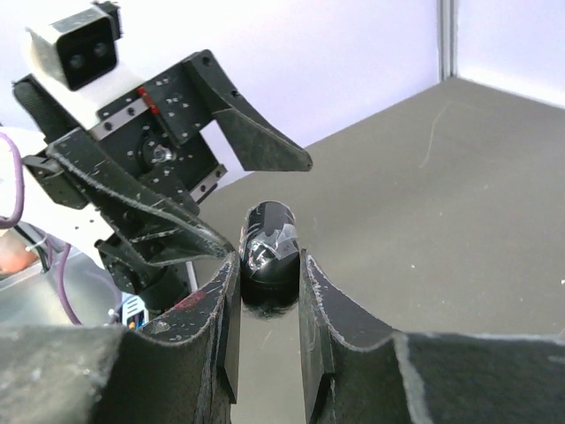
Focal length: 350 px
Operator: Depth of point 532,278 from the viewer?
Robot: It's 15.6 in away.
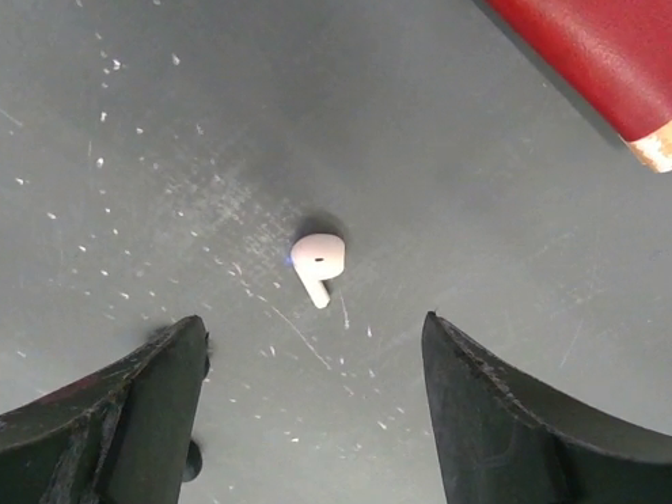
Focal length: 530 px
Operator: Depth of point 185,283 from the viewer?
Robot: It's 7.7 in away.
